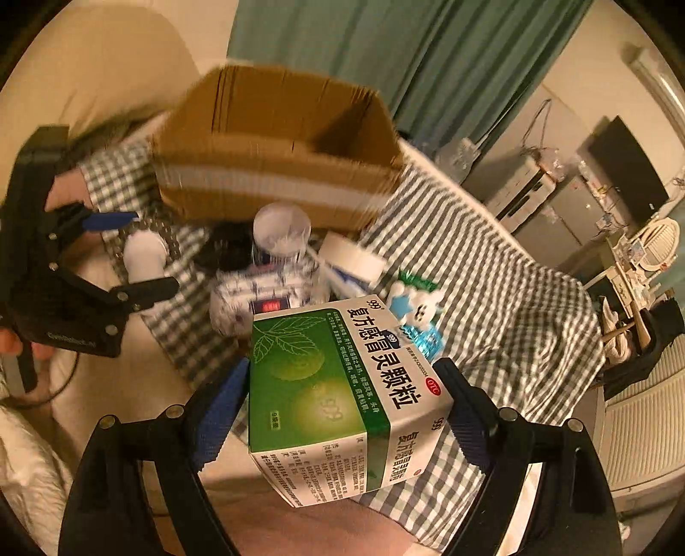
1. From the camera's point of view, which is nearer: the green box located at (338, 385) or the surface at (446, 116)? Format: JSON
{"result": "green box located at (338, 385)"}
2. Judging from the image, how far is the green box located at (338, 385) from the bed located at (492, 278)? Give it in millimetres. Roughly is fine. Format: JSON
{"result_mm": 453}
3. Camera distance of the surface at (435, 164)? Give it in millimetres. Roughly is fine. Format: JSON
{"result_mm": 1492}
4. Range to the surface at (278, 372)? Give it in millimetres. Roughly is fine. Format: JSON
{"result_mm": 107}
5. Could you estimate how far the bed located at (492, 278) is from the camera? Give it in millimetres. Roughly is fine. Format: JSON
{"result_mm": 445}
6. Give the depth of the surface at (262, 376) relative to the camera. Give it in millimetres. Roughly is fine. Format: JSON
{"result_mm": 105}
